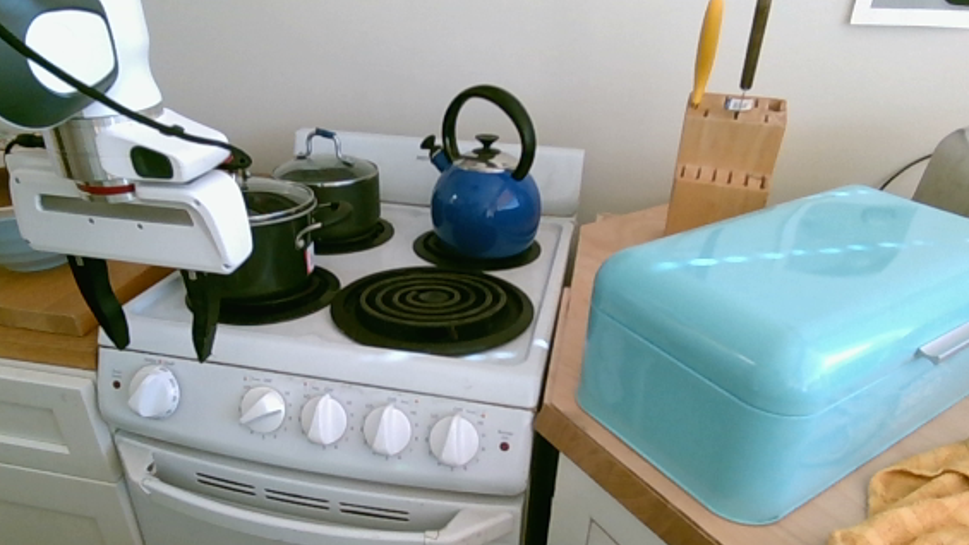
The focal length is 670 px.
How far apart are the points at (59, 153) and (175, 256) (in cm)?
10.7
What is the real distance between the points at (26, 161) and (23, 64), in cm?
19.9
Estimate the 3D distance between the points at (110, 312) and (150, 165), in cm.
17.8
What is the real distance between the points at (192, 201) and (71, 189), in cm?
11.4
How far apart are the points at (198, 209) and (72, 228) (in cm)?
12.7
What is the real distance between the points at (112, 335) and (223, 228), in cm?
18.3
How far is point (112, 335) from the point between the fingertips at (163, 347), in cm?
4.6
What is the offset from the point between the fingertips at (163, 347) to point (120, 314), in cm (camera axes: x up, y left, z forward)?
3.0, 3.8, -0.2
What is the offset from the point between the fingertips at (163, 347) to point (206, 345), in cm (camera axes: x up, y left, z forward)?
0.2, -4.6, -2.0
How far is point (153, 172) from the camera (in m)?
0.488
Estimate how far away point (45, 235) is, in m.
0.562
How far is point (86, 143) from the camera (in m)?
0.479
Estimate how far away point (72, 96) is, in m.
0.407
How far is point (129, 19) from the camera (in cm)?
46.6
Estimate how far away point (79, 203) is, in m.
0.540
